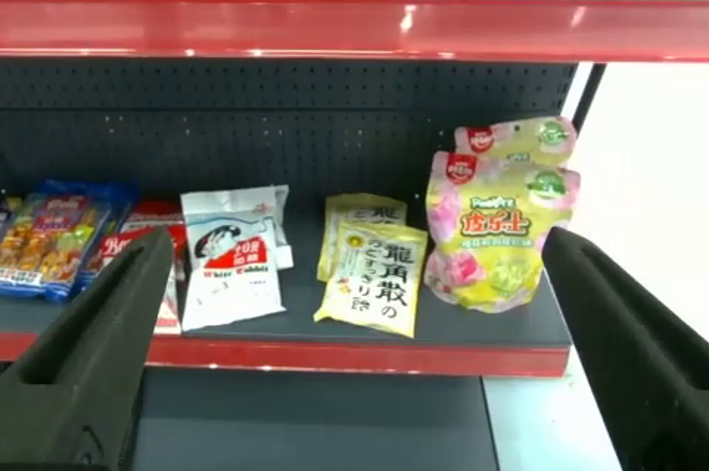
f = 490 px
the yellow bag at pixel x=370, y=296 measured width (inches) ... 4.8
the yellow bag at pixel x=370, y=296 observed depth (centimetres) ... 66.3
